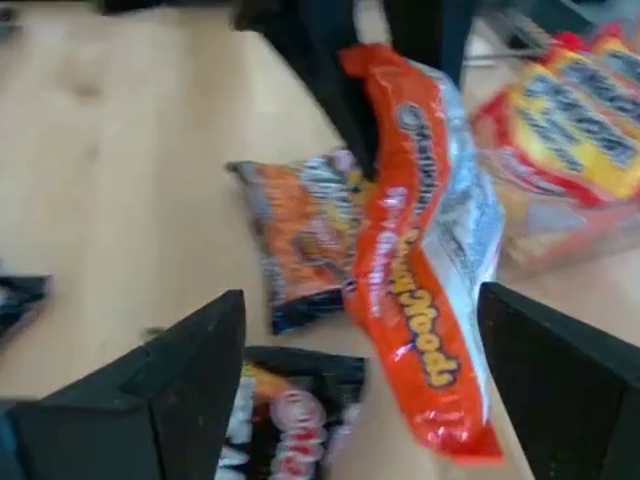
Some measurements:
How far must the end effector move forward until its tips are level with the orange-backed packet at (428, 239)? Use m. Approx. 0.031m.
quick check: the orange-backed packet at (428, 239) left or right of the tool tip Right, I think.
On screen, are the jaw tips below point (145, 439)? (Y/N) N.
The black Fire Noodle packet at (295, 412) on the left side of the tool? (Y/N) Y
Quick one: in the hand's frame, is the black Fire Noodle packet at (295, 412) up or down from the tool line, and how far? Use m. Move the gripper 0.096m down.
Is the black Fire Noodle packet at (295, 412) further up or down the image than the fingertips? In the image, the black Fire Noodle packet at (295, 412) appears further down.
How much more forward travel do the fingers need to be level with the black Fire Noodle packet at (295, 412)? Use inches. About 2.8in.
